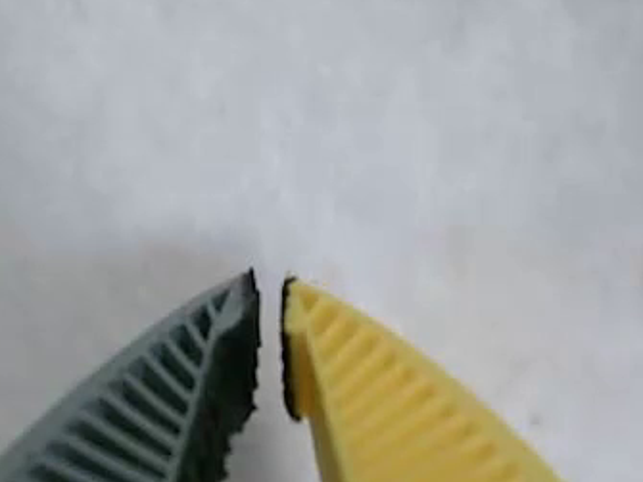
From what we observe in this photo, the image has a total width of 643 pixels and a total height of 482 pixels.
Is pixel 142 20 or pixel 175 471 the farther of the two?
pixel 142 20

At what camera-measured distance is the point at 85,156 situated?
15.6cm

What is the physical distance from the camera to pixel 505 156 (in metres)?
0.144

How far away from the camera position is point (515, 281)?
5.59 inches

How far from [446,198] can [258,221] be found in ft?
0.107

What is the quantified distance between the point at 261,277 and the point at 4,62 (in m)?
0.064

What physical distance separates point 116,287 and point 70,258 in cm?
1.0

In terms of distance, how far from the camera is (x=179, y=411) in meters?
0.104

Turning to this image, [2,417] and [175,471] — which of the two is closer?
[175,471]

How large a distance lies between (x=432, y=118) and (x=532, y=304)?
3.5 cm

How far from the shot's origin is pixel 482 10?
0.481 ft

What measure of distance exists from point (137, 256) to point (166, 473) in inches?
2.59

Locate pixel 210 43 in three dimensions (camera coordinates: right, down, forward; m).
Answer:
(-0.020, -0.036, 0.154)

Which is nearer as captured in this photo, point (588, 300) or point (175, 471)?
point (175, 471)

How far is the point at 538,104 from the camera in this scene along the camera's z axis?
0.472ft

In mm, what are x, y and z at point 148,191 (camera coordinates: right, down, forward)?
(-31, -9, 154)

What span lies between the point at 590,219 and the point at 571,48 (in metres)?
0.029

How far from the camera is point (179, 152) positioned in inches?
6.04

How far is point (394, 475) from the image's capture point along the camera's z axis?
0.095 m

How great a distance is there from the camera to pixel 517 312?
142 mm

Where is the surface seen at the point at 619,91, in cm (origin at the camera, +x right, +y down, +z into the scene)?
(4.9, -2.5, 14.2)
